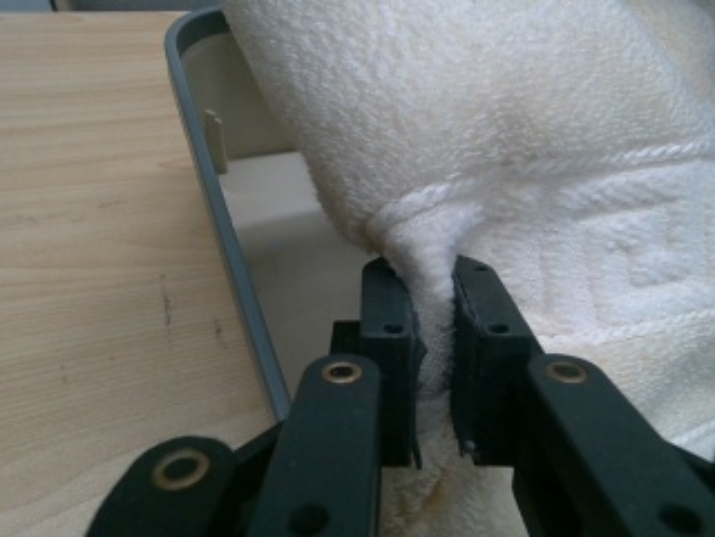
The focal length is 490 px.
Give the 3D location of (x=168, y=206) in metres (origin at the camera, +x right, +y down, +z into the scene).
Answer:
(-0.102, -0.033, 0.265)

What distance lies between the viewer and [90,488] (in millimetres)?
178

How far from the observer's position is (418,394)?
0.09m

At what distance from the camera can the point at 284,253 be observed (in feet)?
0.83

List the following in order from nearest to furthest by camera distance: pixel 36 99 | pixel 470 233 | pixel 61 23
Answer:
pixel 470 233
pixel 36 99
pixel 61 23

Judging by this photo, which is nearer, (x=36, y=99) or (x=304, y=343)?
(x=304, y=343)

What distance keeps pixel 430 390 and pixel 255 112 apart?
22.3 centimetres

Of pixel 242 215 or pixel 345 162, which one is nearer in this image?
pixel 345 162

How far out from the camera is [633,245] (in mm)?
114

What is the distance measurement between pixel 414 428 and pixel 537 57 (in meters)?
0.08

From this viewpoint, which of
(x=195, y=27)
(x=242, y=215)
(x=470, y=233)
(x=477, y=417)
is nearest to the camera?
(x=477, y=417)

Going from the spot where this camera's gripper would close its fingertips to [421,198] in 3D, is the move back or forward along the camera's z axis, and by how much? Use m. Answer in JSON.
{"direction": "back", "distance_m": 0.018}

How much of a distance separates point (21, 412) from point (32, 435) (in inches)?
0.44

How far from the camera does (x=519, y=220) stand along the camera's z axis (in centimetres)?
11.0

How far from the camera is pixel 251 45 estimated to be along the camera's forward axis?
9.1 cm

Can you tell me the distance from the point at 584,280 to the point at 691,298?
2.8cm

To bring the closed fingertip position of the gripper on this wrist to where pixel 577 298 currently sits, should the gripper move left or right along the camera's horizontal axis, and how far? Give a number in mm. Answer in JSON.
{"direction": "right", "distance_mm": 37}

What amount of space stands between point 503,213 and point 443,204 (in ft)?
0.06

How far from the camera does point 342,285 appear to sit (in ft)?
0.81

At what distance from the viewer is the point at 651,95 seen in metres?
0.11

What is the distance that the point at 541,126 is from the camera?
104 millimetres

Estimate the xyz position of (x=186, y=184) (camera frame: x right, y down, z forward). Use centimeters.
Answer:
(-9.7, -4.8, 27.7)

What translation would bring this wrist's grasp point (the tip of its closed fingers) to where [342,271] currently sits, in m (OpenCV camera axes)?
(-0.021, -0.005, 0.141)

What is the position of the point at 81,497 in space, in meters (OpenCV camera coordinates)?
(-0.099, 0.082, 0.175)

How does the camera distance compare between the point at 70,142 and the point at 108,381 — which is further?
the point at 70,142

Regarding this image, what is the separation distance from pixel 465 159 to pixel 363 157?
0.02 meters

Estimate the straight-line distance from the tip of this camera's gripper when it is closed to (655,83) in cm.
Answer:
7.8
